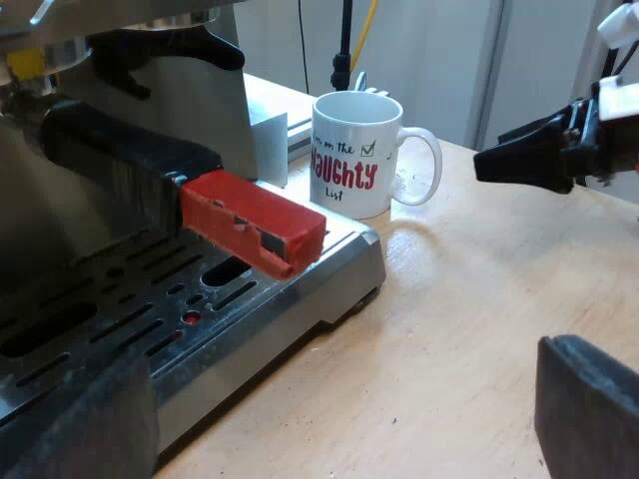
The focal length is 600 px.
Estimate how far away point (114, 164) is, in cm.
20.7
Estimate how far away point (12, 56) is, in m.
0.21
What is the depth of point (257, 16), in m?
1.59
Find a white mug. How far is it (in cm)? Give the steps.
Location: (356, 153)
Endpoints: (312, 155), (441, 155)
Size in pixels = 441 − 312 = 129 px
Real size ≈ 11.6 cm
Depth = focal length × real size / size in pixels = 600 × 11.6 / 129 = 54.0 cm
